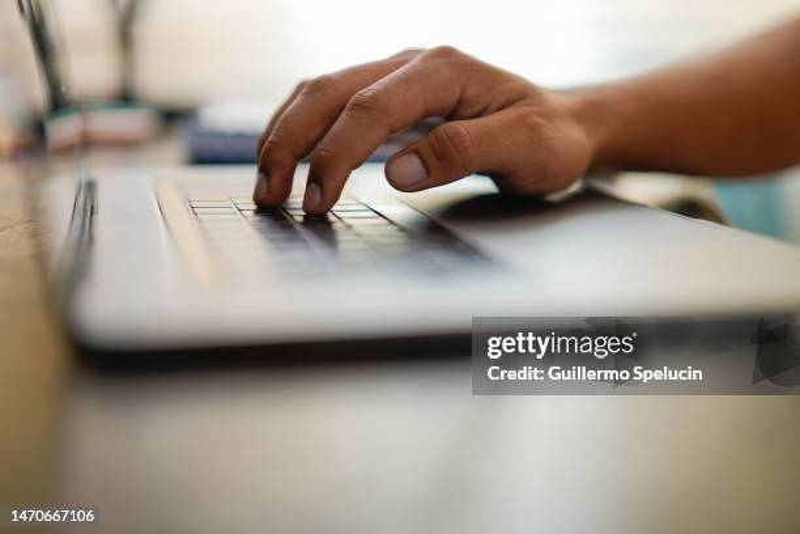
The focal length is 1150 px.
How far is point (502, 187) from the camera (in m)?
0.555
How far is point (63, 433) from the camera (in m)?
0.323
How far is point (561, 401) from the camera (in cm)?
35.1
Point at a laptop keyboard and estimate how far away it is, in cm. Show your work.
Position in the image: (326, 237)
Opposite edges: (200, 227), (488, 261)
Apparent span = √((488 − 200)² + (261 − 227)²) = 290 px
Actual span ≈ 11.0 cm
Depth = focal length × actual span ÷ apparent span = 1150 × 11.0 ÷ 290 = 43.6 cm
